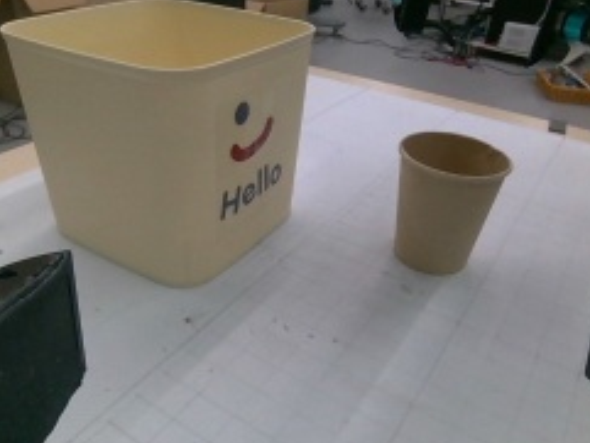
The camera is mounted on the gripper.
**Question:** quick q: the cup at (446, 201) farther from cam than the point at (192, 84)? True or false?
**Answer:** true

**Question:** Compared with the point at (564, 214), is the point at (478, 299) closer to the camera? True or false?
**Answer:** true

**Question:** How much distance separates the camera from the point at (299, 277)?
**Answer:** 38.0 cm

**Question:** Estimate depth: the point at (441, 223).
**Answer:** 36.2 cm

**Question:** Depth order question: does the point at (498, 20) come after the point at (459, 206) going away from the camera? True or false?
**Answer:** true

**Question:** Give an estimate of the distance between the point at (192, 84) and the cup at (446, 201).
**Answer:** 17.7 cm

